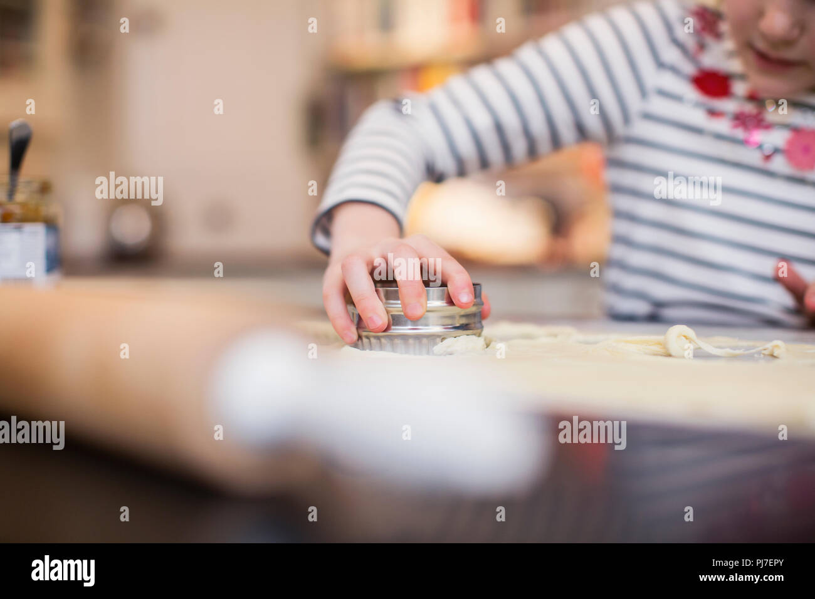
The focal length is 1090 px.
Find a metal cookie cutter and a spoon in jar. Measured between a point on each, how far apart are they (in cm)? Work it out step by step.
Metal cookie cutter: at (420, 328), depth ≈ 55.0 cm
Spoon in jar: at (16, 151), depth ≈ 85.9 cm
Difference across the image ≈ 34.1 cm
Depth difference = 85.9 − 55.0 = 30.9 cm
Total distance = √(difference across the image² + depth difference²) = √(34.1² + 30.9²) = 46.0 cm
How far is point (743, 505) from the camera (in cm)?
54.5
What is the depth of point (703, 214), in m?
0.90
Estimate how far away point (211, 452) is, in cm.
50.3
